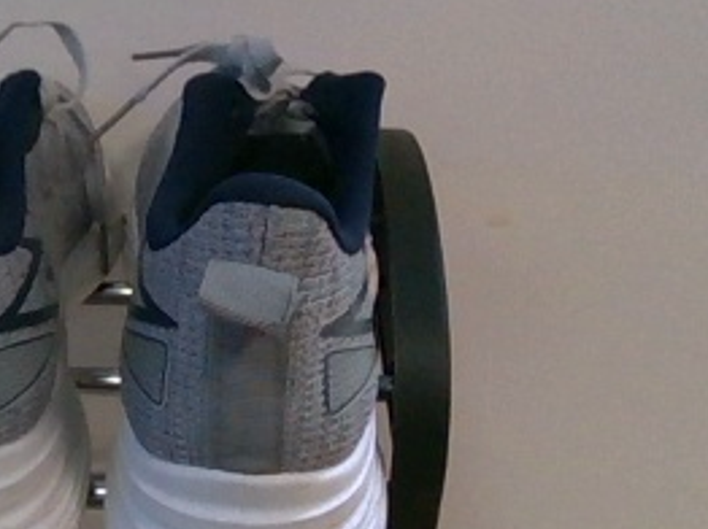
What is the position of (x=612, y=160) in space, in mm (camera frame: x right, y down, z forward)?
(115, -47, 512)

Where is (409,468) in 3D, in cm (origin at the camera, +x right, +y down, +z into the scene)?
(1.5, 5.6, 30.0)

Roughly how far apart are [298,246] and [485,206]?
263 mm

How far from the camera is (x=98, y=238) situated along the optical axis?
1.423ft

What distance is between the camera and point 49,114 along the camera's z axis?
396 mm

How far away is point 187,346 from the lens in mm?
272

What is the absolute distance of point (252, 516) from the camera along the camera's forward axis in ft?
0.93

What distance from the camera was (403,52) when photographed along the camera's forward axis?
0.47m

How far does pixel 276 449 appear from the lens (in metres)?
0.28

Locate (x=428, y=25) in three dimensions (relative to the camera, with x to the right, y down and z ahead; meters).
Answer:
(0.030, -0.101, 0.471)

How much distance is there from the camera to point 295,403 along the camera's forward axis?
0.897ft

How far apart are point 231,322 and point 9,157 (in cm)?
8.0

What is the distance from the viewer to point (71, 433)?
0.32m

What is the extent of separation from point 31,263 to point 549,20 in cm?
27.6

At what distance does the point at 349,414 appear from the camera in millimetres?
286

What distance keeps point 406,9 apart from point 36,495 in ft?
0.89

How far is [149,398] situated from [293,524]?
5.1 cm
